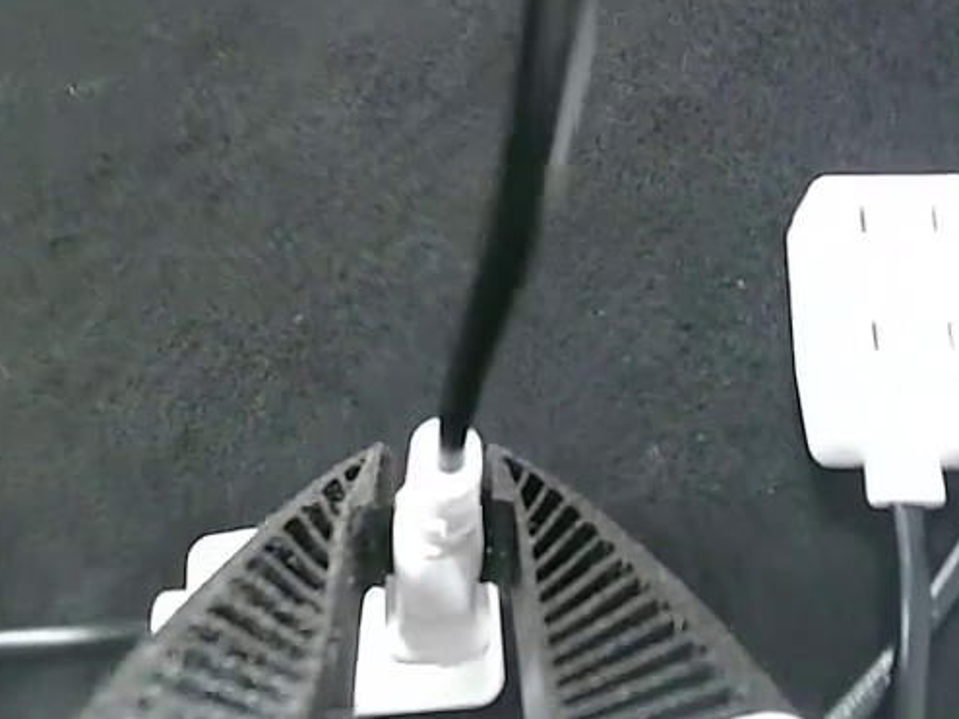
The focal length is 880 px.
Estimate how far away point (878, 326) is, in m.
0.145
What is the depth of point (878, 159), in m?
0.171
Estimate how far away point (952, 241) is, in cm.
14.7
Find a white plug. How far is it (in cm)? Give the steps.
Position in the image: (894, 293)
Endpoints: (887, 175), (910, 504)
Span in the image = √((910 - 887)² + (504 - 175)²) = 330 px
Physical span ≈ 5.6 cm
Depth = focal length × physical span / span in the image = 880 × 5.6 / 330 = 14.9 cm
